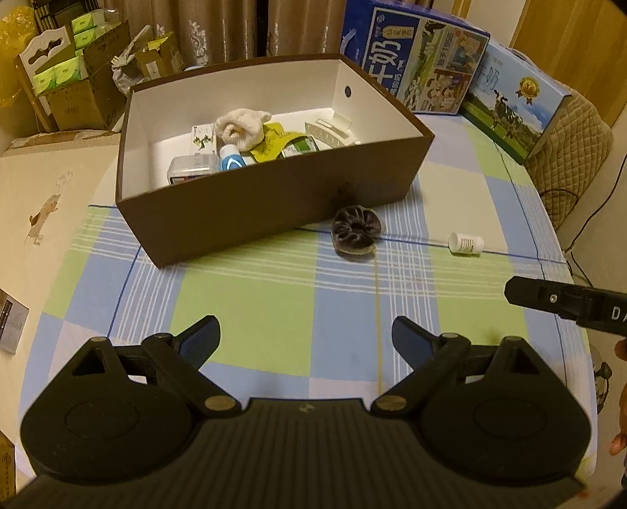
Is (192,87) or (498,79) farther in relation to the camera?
(498,79)

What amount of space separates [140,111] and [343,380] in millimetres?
408

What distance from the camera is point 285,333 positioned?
0.275 meters

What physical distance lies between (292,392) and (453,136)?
20.82 inches

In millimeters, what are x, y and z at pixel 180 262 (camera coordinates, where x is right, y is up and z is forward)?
(-143, 2, 296)

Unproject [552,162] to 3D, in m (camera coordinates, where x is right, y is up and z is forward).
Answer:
(0.668, 0.288, 0.598)

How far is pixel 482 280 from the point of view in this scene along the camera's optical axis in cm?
33.4

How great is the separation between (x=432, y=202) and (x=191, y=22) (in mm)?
1079

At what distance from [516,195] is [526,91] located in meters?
0.222

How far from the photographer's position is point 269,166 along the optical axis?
0.235 meters

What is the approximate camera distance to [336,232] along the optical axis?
1.053ft

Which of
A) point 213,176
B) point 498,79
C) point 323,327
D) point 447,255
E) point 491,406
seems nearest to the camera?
point 491,406

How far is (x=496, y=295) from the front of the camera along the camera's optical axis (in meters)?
0.324

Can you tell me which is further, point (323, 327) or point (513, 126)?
point (513, 126)

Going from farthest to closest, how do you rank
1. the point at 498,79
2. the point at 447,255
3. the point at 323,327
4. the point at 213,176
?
the point at 498,79, the point at 447,255, the point at 323,327, the point at 213,176

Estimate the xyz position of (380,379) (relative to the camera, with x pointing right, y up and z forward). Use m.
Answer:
(0.063, -0.110, 0.266)

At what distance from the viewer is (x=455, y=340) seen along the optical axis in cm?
9.8

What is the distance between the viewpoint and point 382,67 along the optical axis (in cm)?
39.9

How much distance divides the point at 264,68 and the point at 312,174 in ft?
0.736

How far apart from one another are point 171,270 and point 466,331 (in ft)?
1.069

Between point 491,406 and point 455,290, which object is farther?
point 455,290

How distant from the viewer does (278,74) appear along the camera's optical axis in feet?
1.219

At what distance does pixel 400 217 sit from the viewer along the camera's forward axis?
36.8cm
